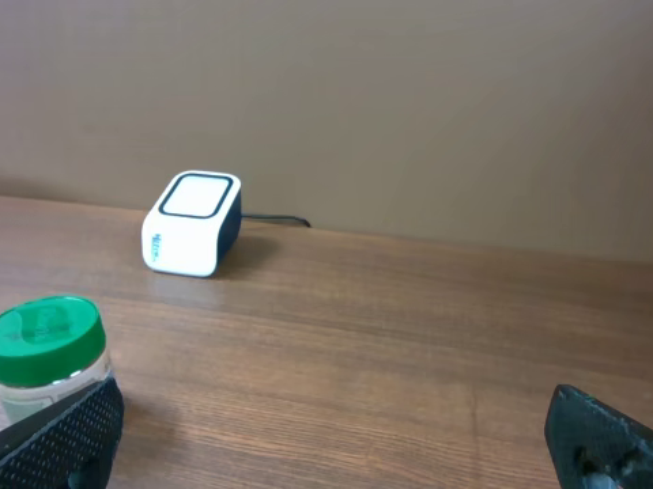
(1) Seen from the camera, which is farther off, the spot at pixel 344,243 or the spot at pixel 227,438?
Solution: the spot at pixel 344,243
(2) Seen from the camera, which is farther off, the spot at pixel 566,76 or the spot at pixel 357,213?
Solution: the spot at pixel 357,213
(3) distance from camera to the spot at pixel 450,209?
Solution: 23.9 inches
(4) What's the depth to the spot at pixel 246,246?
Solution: 23.0 inches
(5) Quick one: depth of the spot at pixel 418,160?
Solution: 23.0 inches
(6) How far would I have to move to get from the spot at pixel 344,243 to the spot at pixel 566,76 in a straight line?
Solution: 13.3 inches
